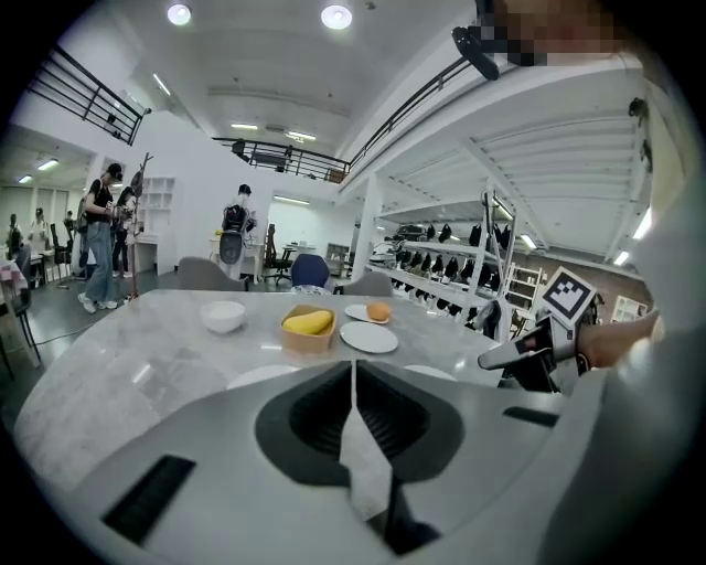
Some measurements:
Verify: the surface at (220, 205) has smaller depth from the camera than the surface at (322, 180). Yep.
As seen in the photo, which lies farther from the camera: the surface at (287, 156) or the surface at (210, 212)? Answer in a sentence. The surface at (287, 156) is the more distant one.
Distance from the surface at (322, 180) to the surface at (474, 161)? Tell me briefly. ~12.7 feet
How far off is the surface at (231, 310) from the surface at (220, 205)? Answer in a sentence. The distance is about 11.0 feet.
depth of the surface at (231, 310)
Tell me briefly. Roughly 1.1 feet from the viewpoint.
Compute the depth of the surface at (474, 161) in camera coordinates. Tell me briefly. Somewhere near 5.1 feet.
What's the distance from my viewpoint to the surface at (460, 171)? Answer in a sentence. I'd say 6.9 feet.
